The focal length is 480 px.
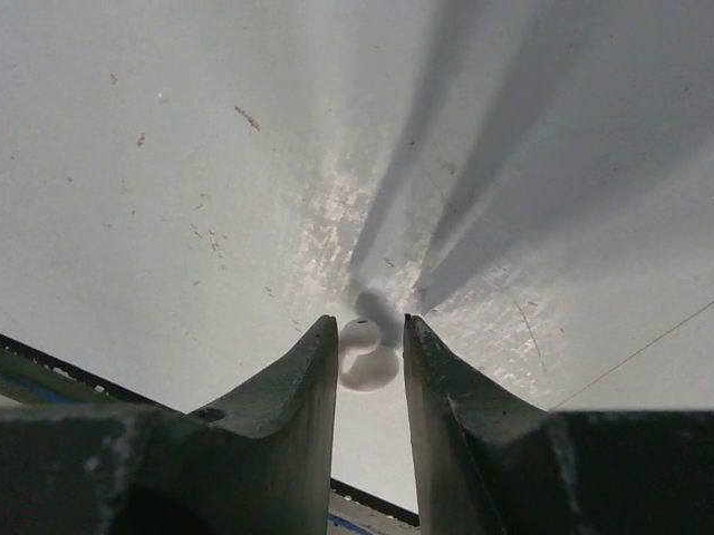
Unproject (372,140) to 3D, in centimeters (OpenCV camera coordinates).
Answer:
(0.4, -2.9, 10.9)

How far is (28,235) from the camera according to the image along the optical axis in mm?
195

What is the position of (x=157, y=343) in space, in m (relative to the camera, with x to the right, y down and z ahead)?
(-0.096, 0.037, 0.235)

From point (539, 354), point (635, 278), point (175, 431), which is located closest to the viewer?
point (175, 431)

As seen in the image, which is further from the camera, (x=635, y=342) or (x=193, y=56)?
(x=635, y=342)

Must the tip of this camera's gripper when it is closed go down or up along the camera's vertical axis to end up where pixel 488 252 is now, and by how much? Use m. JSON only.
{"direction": "up", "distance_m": 0.022}

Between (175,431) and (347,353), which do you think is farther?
(347,353)

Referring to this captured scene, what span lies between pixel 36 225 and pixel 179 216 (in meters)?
0.076

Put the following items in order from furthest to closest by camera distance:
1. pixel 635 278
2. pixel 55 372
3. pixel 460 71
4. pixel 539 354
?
pixel 55 372 → pixel 539 354 → pixel 635 278 → pixel 460 71

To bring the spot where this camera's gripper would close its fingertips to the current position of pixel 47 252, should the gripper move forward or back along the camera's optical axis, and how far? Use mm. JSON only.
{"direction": "forward", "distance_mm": 51}

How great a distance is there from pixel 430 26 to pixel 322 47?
0.022m

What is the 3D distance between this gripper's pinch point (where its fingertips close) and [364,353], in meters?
0.016

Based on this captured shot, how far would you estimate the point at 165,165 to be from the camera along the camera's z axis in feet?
0.452

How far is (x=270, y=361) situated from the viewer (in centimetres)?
21.0

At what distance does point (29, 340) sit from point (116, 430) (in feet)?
1.039

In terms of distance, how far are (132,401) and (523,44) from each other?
0.320 metres

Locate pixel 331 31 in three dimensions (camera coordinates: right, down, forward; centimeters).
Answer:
(-0.5, -4.6, 9.4)

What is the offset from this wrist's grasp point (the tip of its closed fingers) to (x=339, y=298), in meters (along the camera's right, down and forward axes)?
(-0.010, -0.008, 0.009)

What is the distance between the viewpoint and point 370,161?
11.3 centimetres

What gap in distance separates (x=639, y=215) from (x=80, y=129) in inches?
5.80

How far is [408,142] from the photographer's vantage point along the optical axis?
10.6 centimetres

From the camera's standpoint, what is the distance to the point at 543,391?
16.0 cm

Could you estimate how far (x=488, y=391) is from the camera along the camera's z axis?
3.38 inches

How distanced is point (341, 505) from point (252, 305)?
0.717 feet

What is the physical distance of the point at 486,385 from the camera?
90 mm

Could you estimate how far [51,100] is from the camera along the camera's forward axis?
13.4 cm

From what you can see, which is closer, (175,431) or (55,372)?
(175,431)
